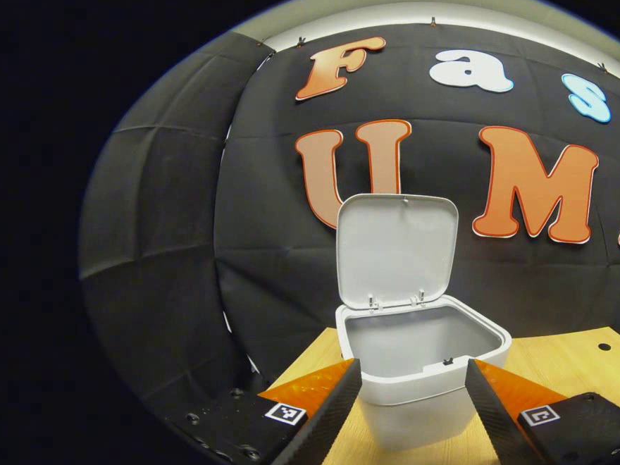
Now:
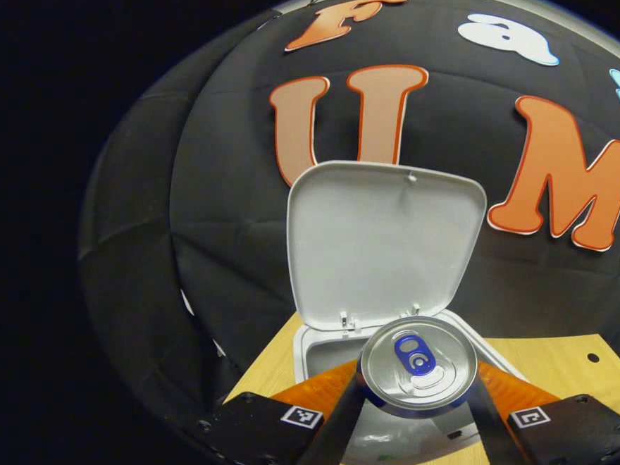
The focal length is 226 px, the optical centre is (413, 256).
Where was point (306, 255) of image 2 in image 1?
[346, 252]
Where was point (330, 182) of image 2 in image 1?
[359, 207]
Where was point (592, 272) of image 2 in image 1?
[580, 264]
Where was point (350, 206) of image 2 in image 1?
[371, 221]
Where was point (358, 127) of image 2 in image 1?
[369, 172]
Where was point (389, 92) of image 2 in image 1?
[387, 142]
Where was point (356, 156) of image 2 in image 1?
[369, 193]
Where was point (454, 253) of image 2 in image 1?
[443, 250]
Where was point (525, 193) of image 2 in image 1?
[498, 204]
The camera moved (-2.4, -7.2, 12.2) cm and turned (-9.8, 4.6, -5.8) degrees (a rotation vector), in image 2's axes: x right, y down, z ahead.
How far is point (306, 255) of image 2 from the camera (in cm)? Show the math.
In image 1: (346, 252)
Lens distortion: too large to triangulate
Depth by eye ~ 19.4 cm
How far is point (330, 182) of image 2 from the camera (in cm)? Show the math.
In image 1: (359, 207)
Lens distortion: too large to triangulate
Depth by eye ~ 16.5 cm
